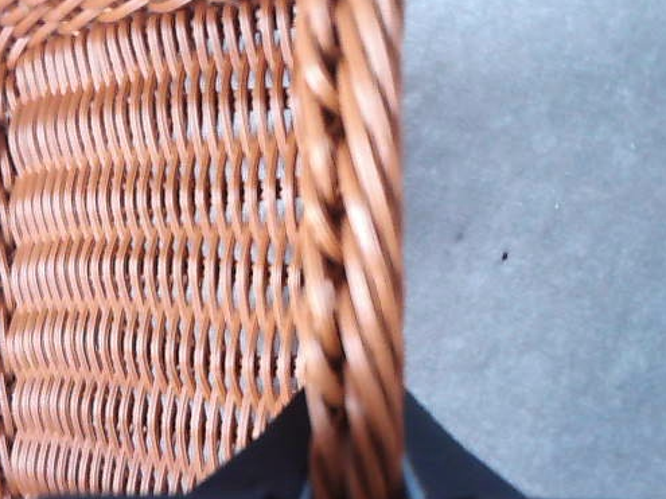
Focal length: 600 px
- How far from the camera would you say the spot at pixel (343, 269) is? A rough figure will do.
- Approx. 0.09 m
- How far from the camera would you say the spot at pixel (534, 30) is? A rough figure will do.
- Approx. 0.31 m
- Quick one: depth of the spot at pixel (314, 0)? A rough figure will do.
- Approx. 0.09 m
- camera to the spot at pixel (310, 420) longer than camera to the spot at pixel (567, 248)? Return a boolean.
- False
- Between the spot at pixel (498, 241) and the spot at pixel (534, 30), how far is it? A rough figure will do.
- Approx. 0.11 m
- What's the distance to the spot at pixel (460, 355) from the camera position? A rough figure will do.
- Approx. 0.28 m
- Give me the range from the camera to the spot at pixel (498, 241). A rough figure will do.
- Approx. 0.29 m
